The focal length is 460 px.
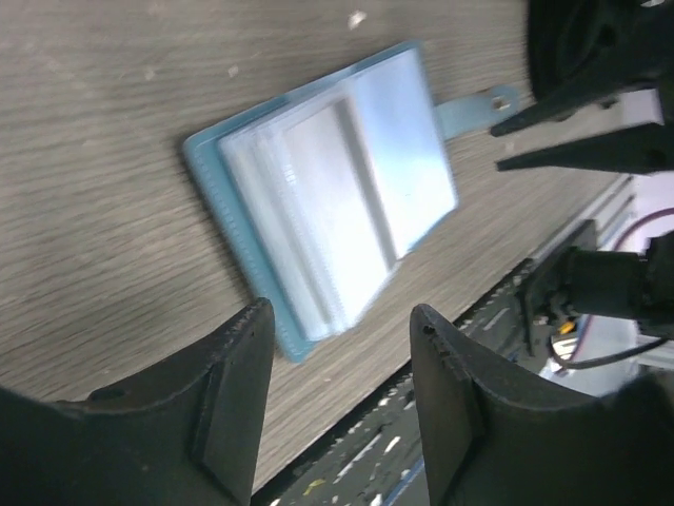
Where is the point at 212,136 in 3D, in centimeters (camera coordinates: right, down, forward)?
(-4.6, -4.3, 16.8)

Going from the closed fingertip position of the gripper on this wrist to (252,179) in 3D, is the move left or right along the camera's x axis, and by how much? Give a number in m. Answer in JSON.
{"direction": "left", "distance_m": 0.032}

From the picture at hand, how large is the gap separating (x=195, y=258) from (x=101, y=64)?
0.234ft

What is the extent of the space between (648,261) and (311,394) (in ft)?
1.076

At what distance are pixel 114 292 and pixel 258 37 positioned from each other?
115 mm

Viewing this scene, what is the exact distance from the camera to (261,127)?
16.7cm

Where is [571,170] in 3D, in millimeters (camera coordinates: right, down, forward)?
(242, -85, 462)

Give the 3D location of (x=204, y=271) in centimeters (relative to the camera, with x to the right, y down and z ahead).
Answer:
(-5.1, 0.7, 17.6)

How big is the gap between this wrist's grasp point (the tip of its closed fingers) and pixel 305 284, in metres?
0.039

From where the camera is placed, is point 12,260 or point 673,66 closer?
point 12,260

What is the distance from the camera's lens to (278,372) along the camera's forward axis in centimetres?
20.5

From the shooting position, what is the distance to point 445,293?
0.302 meters

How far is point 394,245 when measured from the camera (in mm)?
232

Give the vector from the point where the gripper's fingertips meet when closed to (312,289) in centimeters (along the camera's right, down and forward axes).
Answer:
(-1.1, -0.4, 3.8)

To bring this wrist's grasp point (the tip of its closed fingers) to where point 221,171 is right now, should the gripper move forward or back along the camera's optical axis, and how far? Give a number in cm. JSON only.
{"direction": "forward", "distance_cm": 2.1}

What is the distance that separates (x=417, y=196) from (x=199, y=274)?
13.1 cm

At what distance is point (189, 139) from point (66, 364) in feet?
0.279

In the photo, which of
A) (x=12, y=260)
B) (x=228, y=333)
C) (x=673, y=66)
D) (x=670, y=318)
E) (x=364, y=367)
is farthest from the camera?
(x=670, y=318)

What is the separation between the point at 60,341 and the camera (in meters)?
0.142

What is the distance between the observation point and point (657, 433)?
0.035 m

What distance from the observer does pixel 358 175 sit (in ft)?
0.680

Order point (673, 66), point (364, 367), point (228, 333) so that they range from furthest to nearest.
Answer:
point (364, 367)
point (673, 66)
point (228, 333)

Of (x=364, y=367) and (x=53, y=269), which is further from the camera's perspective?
(x=364, y=367)

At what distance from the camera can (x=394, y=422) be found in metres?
0.268

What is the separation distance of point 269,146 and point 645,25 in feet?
0.469

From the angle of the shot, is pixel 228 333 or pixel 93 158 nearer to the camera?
pixel 228 333

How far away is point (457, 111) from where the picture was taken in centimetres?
29.6
